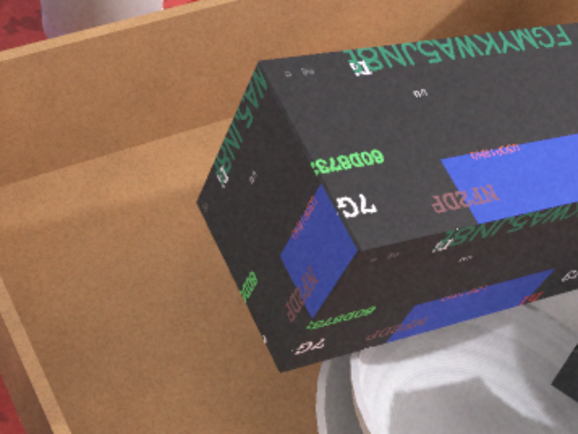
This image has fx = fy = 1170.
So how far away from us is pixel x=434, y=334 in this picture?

~45.4 cm.

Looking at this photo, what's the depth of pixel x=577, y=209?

~37.5 cm.

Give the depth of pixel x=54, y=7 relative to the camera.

~53.2 cm.

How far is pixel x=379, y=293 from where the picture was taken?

~36.1 cm.

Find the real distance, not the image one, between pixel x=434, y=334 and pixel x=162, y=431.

~11.2 cm.

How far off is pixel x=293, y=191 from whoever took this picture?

~35.2 cm.

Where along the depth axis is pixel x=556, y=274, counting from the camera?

~42.1 cm.

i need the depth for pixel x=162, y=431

~43.9 cm.

